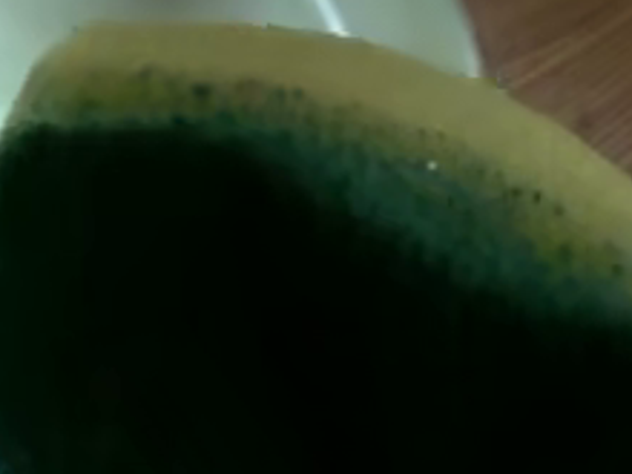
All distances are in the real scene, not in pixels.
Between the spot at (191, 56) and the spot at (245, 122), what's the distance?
0.008m
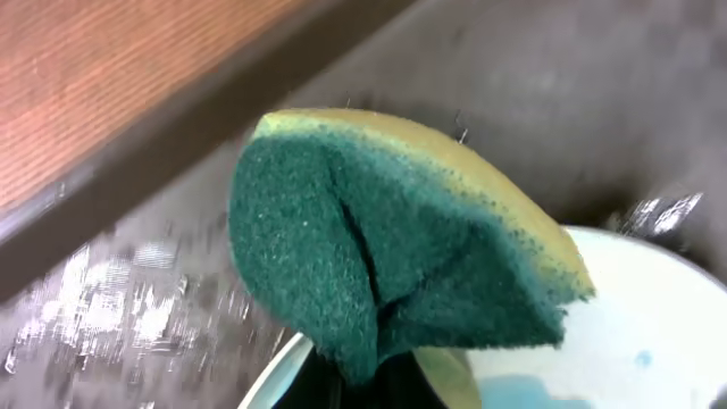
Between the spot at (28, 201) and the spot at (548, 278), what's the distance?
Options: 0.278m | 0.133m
0.133m
